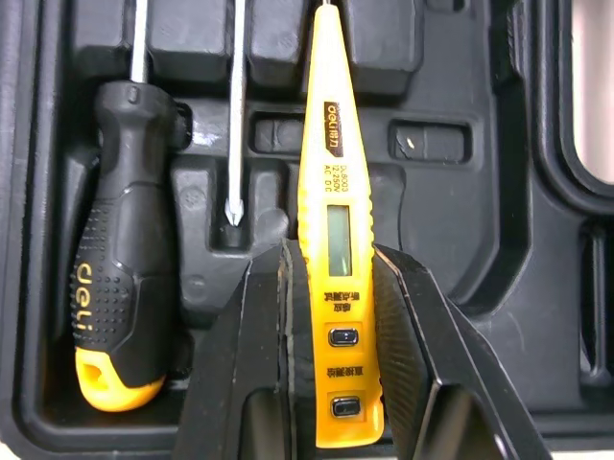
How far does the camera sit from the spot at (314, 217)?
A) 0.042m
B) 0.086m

B) 0.086m

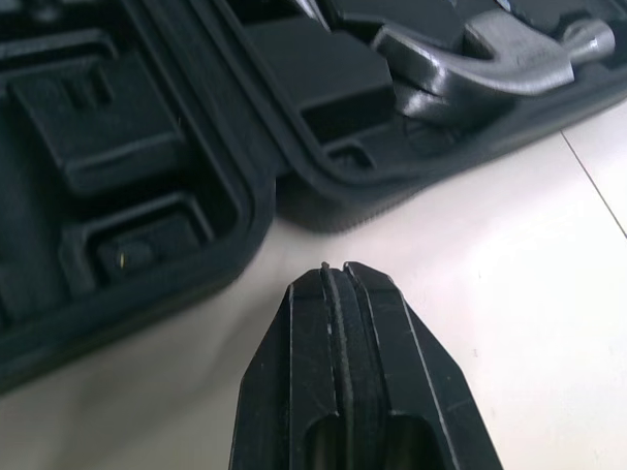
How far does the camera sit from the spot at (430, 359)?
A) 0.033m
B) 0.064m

B) 0.064m

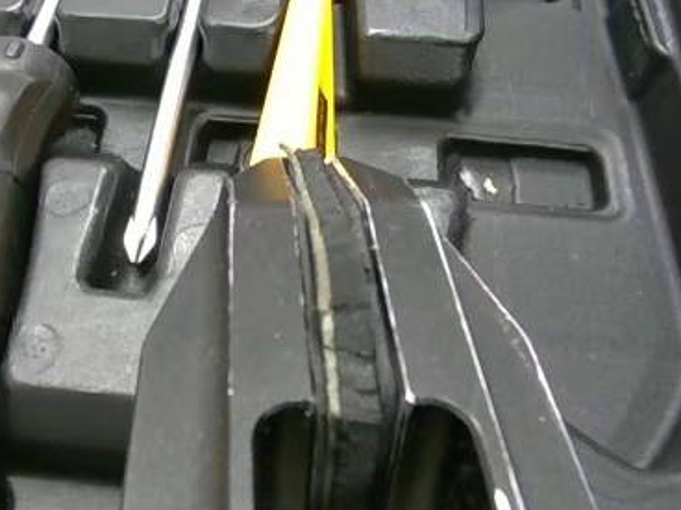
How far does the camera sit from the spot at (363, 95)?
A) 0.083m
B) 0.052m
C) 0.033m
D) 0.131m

D) 0.131m

